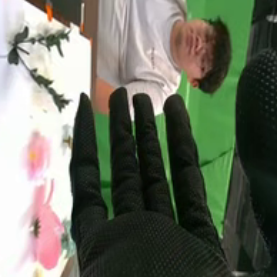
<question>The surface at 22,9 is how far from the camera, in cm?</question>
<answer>20.3 centimeters</answer>
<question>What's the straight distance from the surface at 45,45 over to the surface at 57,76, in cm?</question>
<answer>4.4 centimeters</answer>
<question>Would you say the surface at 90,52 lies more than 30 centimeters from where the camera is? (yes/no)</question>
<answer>yes</answer>
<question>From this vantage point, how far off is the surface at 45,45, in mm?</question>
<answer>250 millimeters</answer>
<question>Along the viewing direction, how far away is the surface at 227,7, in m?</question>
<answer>1.389 meters</answer>
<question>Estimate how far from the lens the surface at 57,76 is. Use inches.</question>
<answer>11.4 inches</answer>
